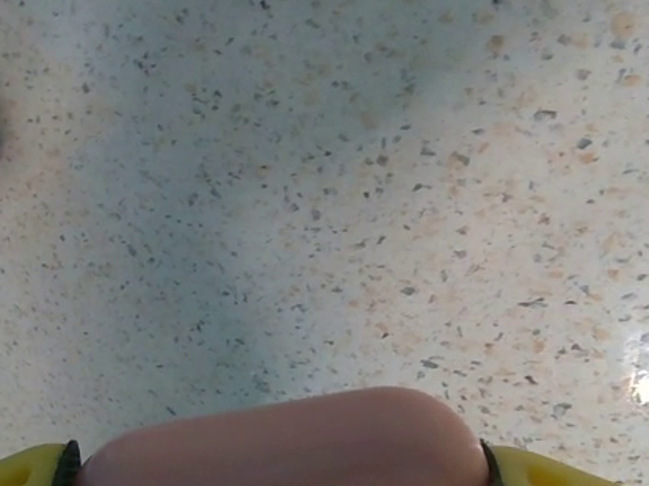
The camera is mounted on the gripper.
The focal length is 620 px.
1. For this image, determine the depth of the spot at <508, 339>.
That's 17.5 cm.
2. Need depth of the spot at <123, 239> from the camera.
Roughly 23.0 cm.
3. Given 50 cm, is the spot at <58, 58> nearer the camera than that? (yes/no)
yes
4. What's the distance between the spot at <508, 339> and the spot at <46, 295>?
They're about 20.7 cm apart.
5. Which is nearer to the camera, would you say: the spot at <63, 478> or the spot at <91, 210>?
Should be the spot at <63, 478>.
